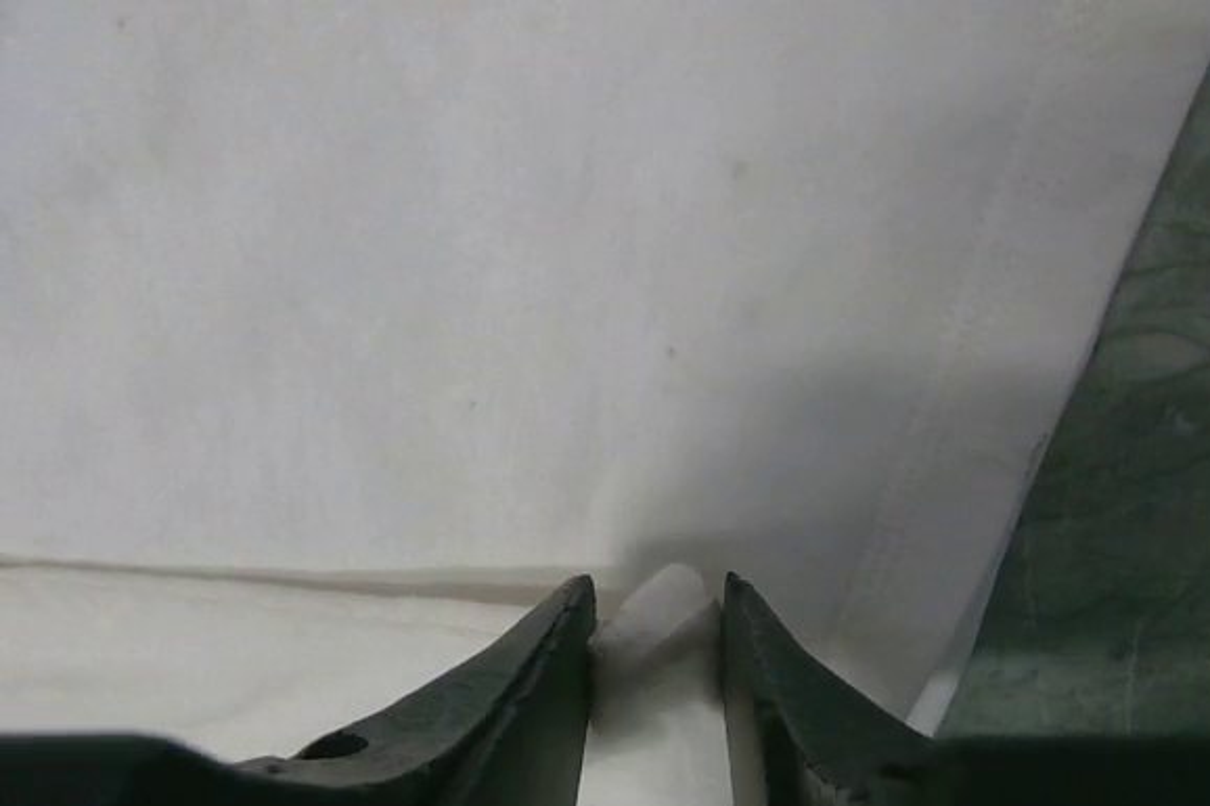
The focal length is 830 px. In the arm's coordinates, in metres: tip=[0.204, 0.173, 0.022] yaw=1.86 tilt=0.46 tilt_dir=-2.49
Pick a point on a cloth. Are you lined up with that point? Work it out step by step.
Cloth: at (513, 292)
Where the gripper would land: (657, 600)
Error right in the image ≈ -0.027 m
Error up in the image ≈ 0.052 m
Image right, in the arm's axes = (cos(yaw), sin(yaw)) = (cos(1.86), sin(1.86)) = (-0.285, 0.958)
Image up, in the arm's axes = (-sin(yaw), cos(yaw)) = (-0.958, -0.285)
Move = error right · image right + error up · image up = -0.027 · (-0.285, 0.958) + 0.052 · (-0.958, -0.285) = (-0.042, -0.041) m
Goal = tip + move = (0.204, 0.173) + (-0.042, -0.041) = (0.162, 0.132) m
Distance to move = √((-0.042)² + (-0.041)²) = 0.059 m
Lined up (within 0.02 m)? 0.059 ≥ 0.02, so no
